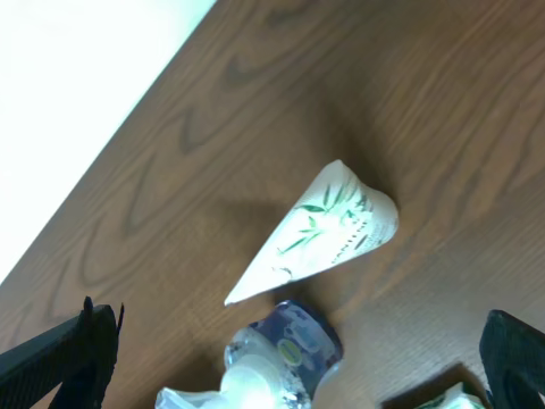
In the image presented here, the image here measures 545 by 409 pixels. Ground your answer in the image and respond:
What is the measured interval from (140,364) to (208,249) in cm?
18.0

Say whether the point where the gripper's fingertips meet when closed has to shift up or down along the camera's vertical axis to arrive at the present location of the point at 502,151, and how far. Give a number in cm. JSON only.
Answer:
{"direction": "up", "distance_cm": 7.8}

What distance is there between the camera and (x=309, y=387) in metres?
0.280

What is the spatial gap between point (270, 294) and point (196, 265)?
9.8 cm

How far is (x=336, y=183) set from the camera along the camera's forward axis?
15.0cm

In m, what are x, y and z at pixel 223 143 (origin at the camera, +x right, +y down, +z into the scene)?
(-0.054, -0.067, 0.412)

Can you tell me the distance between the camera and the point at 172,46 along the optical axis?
0.427 meters

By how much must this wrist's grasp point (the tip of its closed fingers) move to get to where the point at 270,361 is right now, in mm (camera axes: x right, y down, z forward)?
(-7, 79, 173)

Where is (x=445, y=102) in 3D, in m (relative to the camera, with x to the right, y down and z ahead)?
(0.150, -0.088, 0.308)

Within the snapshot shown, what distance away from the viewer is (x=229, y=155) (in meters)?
0.408

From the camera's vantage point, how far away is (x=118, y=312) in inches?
19.08

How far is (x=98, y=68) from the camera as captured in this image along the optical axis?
38.7 cm

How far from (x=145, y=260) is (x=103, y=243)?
0.074m

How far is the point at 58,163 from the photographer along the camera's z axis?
1.519 feet

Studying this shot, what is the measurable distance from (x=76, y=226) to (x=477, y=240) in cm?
48.9

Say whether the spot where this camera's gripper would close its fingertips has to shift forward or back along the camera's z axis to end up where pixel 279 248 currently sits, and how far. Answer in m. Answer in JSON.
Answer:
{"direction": "forward", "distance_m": 0.065}

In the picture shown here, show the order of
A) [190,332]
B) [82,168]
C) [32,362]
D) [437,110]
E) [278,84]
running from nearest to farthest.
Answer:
[32,362] < [437,110] < [278,84] < [190,332] < [82,168]

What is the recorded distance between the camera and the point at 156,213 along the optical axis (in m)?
0.455

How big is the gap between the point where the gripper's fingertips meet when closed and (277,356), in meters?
0.197

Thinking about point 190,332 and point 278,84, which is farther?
point 190,332

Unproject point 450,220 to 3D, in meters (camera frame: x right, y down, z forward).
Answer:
(0.153, 0.014, 0.307)

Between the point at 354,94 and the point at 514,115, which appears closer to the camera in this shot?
the point at 514,115

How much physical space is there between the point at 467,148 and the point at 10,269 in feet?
2.103

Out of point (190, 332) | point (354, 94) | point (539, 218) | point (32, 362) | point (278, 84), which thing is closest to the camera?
point (32, 362)

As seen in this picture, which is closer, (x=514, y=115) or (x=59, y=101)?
(x=514, y=115)

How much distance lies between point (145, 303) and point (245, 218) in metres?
0.178

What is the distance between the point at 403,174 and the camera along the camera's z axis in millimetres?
324
